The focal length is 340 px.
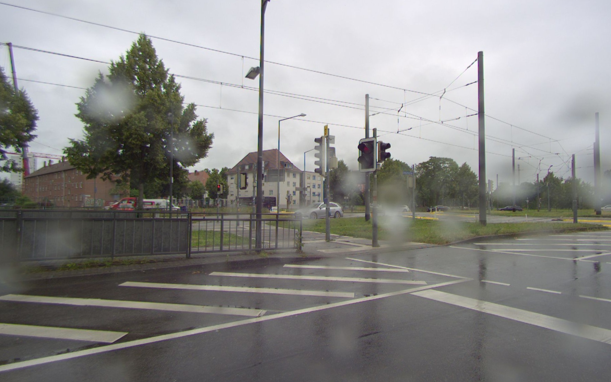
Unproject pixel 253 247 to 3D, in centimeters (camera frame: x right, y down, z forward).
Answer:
(-124, 129, 808)

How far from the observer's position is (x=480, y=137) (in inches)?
663

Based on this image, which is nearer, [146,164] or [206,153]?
[146,164]

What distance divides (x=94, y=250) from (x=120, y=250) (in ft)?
1.43

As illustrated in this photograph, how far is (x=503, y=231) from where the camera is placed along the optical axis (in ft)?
40.8

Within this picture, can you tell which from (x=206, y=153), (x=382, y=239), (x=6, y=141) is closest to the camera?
(x=382, y=239)

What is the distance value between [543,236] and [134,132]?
25127 mm

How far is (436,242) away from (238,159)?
37.8 feet

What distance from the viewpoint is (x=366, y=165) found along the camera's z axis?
10.3 metres

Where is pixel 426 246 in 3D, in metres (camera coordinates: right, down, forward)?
(3.54, 1.56, 9.86)

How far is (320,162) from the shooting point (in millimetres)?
12284

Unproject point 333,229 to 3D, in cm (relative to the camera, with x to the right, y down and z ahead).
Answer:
(130, 170, 1539)

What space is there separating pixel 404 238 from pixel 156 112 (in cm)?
2157

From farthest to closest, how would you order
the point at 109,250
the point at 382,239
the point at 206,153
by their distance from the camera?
the point at 206,153 → the point at 382,239 → the point at 109,250

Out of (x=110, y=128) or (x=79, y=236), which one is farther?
(x=110, y=128)

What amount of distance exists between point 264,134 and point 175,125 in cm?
1238

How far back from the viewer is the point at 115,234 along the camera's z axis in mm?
6662

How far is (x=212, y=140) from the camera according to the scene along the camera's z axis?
29528 mm

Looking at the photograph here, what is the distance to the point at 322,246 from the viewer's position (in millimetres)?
9458

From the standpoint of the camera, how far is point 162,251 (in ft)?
23.0

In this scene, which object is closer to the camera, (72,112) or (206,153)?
(72,112)

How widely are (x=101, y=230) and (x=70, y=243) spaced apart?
53 cm

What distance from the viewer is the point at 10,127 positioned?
76.4ft
